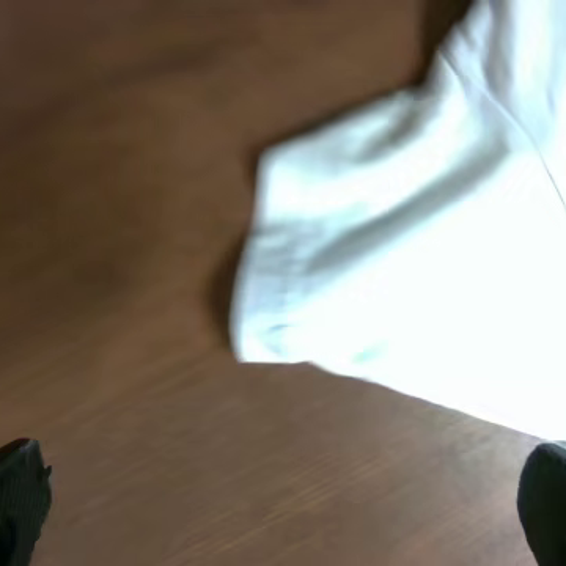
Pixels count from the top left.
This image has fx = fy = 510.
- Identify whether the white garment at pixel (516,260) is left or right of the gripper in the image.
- Pretty sure it's right.
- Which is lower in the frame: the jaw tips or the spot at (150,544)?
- The spot at (150,544) is lower in the frame.
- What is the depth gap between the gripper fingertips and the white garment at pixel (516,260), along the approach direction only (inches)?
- Around 5.0 inches to go.
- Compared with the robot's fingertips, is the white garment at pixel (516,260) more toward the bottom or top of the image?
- The white garment at pixel (516,260) is nearer the top of the image than the robot's fingertips.
